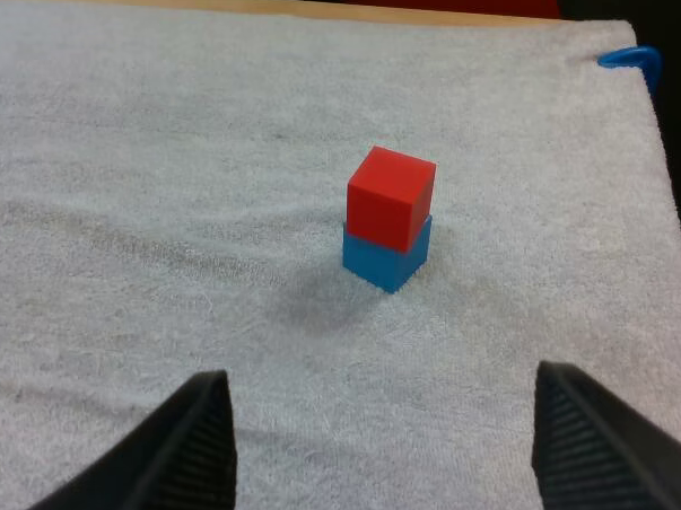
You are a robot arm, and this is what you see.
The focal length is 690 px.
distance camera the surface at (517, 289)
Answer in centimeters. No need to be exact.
44 centimeters
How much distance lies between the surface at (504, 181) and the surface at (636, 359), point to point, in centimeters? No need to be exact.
17 centimeters
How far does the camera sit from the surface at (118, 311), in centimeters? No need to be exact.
42 centimeters
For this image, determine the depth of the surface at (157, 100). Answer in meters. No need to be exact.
0.59 meters
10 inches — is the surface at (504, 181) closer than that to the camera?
No
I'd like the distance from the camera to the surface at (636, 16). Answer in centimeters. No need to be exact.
96 centimeters
